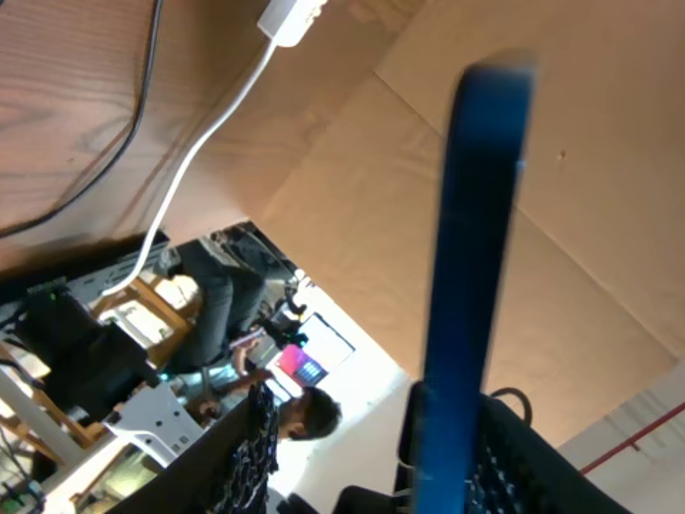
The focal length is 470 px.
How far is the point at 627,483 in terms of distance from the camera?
287.8 centimetres

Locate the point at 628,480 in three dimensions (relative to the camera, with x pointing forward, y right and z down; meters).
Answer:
(2.872, 1.869, 1.461)

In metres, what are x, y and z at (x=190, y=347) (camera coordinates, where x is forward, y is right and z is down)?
(1.977, -0.629, 0.378)

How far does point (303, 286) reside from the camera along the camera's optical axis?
2.560 metres

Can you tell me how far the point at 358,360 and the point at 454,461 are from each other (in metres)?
2.990

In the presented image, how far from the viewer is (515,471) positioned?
0.069 m

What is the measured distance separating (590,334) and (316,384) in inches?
91.73

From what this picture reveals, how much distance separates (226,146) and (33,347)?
32.6 cm

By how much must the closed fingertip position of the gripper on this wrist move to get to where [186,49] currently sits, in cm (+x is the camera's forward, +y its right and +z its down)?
(32.8, -14.5, -22.0)

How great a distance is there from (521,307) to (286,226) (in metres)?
0.521

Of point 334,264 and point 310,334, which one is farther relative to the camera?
point 310,334

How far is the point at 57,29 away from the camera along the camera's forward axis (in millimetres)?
313

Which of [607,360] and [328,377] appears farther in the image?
[328,377]

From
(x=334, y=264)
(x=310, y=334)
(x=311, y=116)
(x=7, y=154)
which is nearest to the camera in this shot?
(x=7, y=154)

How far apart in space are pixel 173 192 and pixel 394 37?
20.25 inches

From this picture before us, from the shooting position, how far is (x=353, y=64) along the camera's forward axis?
788 mm

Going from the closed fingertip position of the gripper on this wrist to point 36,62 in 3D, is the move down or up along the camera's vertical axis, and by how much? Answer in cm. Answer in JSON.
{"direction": "up", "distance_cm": 16.3}

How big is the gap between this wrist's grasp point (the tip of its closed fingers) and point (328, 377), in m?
2.983

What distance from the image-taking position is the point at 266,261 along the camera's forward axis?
7.460ft

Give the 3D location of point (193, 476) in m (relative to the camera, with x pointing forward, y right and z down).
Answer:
(0.065, -0.020, 0.030)

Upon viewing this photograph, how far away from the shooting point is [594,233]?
79.5cm

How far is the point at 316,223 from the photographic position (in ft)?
3.296

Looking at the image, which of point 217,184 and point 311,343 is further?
point 311,343

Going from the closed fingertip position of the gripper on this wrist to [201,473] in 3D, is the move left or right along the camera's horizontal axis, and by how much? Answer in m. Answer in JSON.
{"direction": "left", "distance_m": 0.025}

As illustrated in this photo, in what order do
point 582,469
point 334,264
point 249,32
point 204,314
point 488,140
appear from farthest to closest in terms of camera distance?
point 582,469
point 204,314
point 334,264
point 249,32
point 488,140

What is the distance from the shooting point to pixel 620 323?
80.8cm

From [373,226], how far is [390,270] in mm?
99
